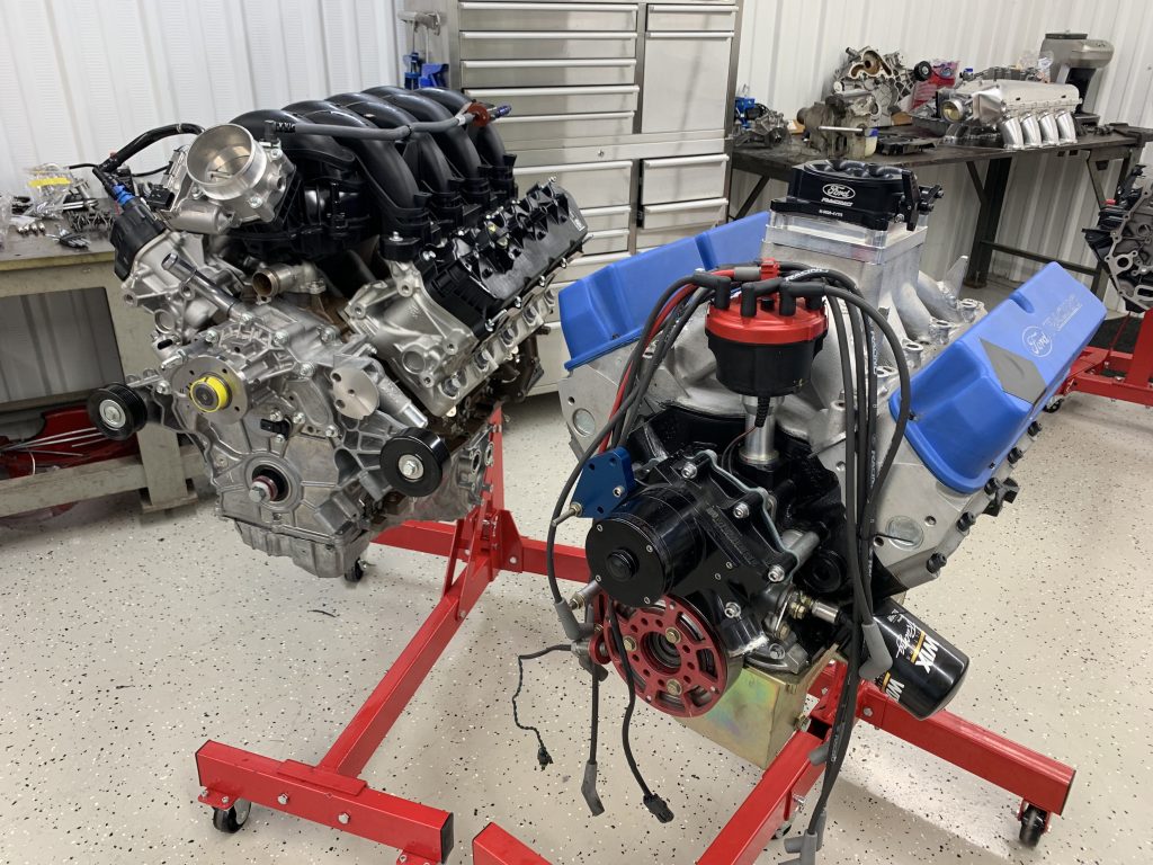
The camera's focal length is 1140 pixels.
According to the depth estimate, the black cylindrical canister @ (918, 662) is 148 cm from the camera.
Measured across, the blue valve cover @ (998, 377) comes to 13 cm.
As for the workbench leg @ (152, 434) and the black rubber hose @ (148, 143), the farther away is the workbench leg.
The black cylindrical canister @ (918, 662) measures 11 cm across.
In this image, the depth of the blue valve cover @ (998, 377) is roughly 135 cm.
